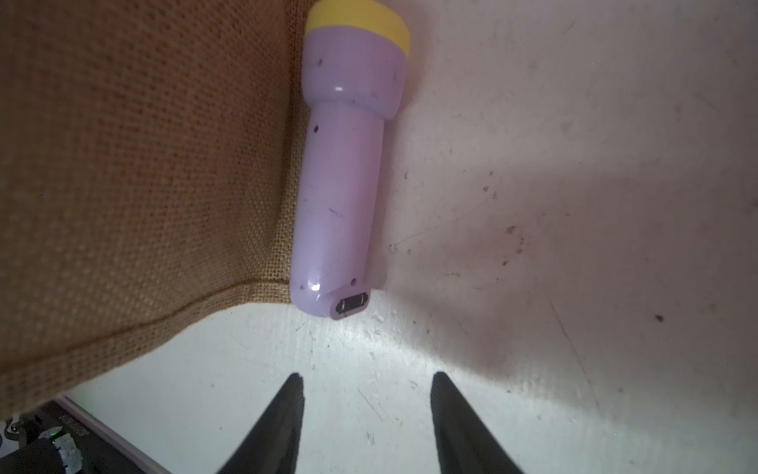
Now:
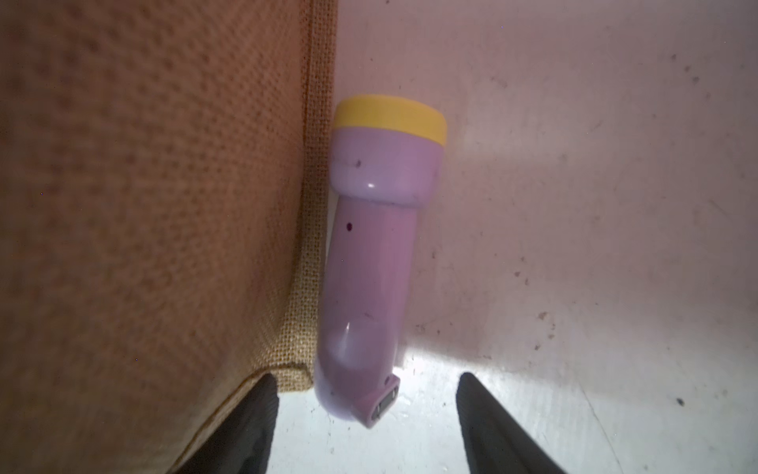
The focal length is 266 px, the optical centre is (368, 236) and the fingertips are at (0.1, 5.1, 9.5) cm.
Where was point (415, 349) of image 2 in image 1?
[388, 269]
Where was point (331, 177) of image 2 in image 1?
[302, 86]
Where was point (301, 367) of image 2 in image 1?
[287, 282]
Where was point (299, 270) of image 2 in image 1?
[288, 196]
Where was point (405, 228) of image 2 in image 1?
[367, 131]
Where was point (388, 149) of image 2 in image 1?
[346, 45]
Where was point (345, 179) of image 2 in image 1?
[310, 80]
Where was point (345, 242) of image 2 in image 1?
[313, 144]
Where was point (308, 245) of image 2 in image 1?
[294, 172]
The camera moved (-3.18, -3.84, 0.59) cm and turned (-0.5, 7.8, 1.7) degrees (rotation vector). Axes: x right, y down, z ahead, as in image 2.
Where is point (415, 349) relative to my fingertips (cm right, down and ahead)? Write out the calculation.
In image 1: (388, 269)
Lens distortion: small
Corrected for the turn = (388, 269) rotated by (0.5, -7.8, -1.7) degrees = (353, 267)
Shift in y = 267 - 349 = -82 px
Pixels from centre = 267 - 236 = 31 px
Depth = (focal length × move down - pixels from centre × move ahead) / shift = (266 × (-3.84) - 31 × 0.59) / (-82) = (-1021.44 - 18.29) / (-82) = -1039.73 / (-82) = 12.7 cm
Right of the camera ≈ 2.3 cm
Down from the camera ≈ 5.0 cm
From the fingertips = (right, down, depth) - fingertips = (2.3, 5.0, 12.7) - (0.1, 5.1, 9.5) = (2.2, -0.1, 3.2) cm
Between the fingers? no
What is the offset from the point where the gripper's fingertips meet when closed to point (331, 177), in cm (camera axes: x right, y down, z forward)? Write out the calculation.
In image 1: (302, 86)
Lens distortion: small
Corrected for the turn = (302, 86) rotated by (0.5, -7.8, -1.7) degrees = (257, 79)
Shift in y = 79 - 177 = -98 px
Pixels from centre = 79 - 236 = -157 px
Depth = (focal length × move down - pixels from centre × move ahead) / shift = (266 × (-3.84) - (-157) × 0.59) / (-98) = (-1021.44 - (-92.63)) / (-98) = -928.81 / (-98) = 9.5 cm
Right of the camera ≈ -1.3 cm
Down from the camera ≈ -1.9 cm
From the fingertips = (right, down, depth) - fingertips = (-1.3, -1.9, 9.5) - (0.1, 5.1, 9.5) = (-1.4, -7.0, 0.0) cm
Between the fingers? no
